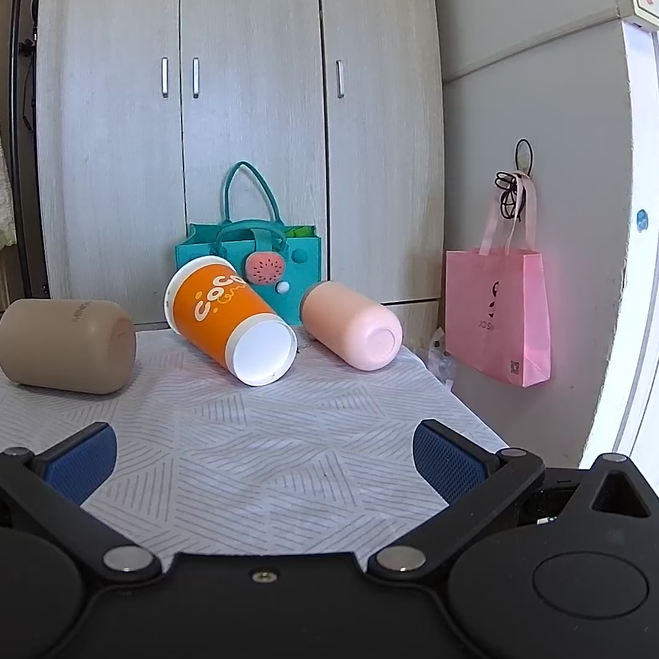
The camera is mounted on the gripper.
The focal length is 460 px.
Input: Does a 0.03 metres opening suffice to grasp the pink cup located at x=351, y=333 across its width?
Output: no
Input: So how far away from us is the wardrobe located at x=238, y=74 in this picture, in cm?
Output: 97.8 centimetres
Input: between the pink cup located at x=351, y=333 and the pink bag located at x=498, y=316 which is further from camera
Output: the pink bag
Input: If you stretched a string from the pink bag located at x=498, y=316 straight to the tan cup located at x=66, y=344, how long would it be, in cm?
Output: 83.6 centimetres
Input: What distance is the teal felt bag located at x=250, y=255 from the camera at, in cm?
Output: 89.2 centimetres
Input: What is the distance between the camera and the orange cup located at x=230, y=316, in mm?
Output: 373 millimetres
